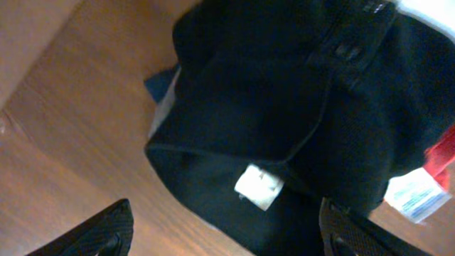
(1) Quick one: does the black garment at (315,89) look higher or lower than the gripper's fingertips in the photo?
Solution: Higher
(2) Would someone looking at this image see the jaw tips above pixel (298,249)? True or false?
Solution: True
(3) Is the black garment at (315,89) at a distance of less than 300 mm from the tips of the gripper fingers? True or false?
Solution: True
